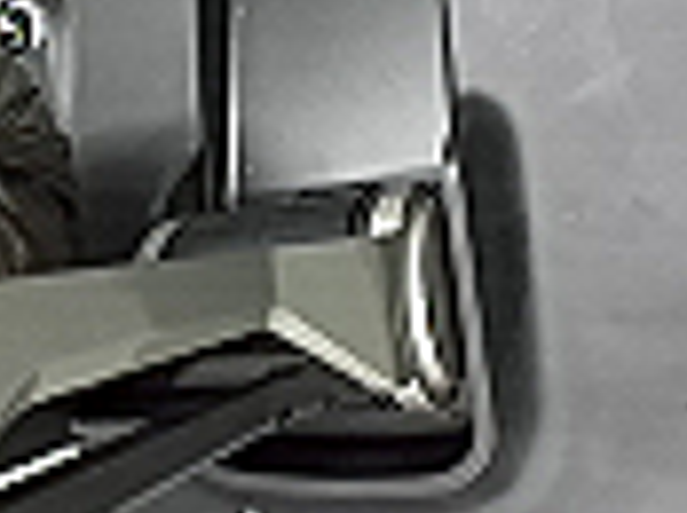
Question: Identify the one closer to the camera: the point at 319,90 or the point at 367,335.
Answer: the point at 367,335

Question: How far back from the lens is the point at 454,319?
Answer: 0.358 m

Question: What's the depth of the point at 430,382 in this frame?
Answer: 0.344 m

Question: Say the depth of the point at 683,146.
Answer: 0.358 m

